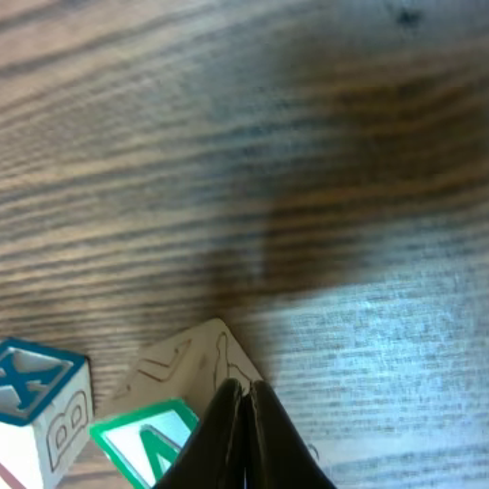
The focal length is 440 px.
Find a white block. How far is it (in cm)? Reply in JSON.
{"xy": [155, 406], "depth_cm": 8.7}
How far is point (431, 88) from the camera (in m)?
0.09
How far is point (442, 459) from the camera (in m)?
0.12
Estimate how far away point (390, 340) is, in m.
0.11
